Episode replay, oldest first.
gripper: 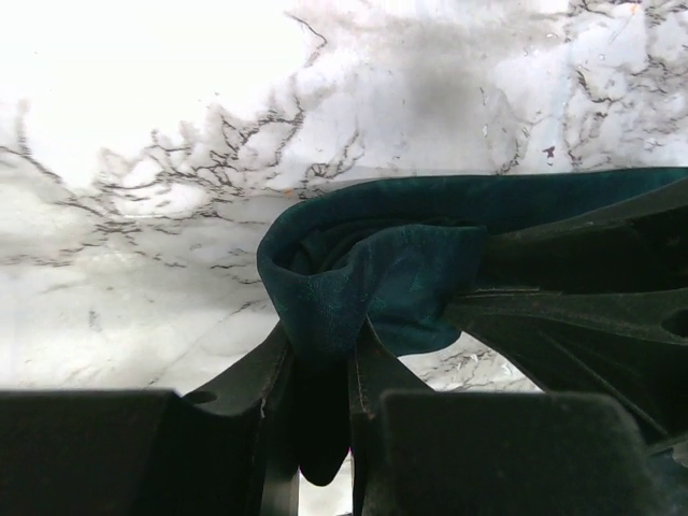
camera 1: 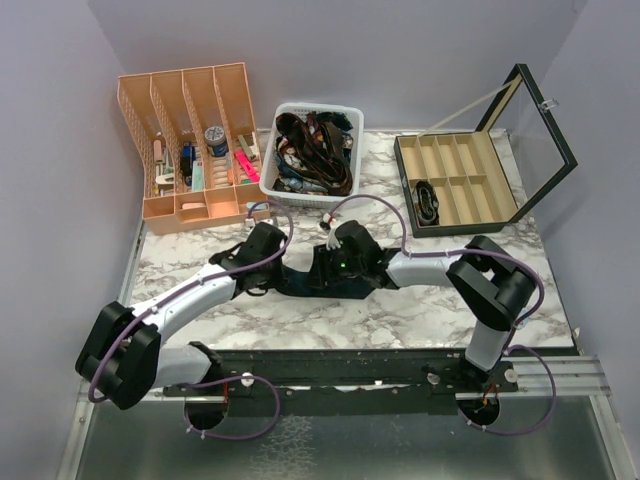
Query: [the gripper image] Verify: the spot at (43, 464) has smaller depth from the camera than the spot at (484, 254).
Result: yes
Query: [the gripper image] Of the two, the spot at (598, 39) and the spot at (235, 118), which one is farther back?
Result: the spot at (598, 39)
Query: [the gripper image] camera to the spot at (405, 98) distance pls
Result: 6.7 inches
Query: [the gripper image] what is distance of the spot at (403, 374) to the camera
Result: 3.5 inches
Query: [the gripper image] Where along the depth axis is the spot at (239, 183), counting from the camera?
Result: 6.5 inches
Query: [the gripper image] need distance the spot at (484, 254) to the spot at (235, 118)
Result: 4.6 inches
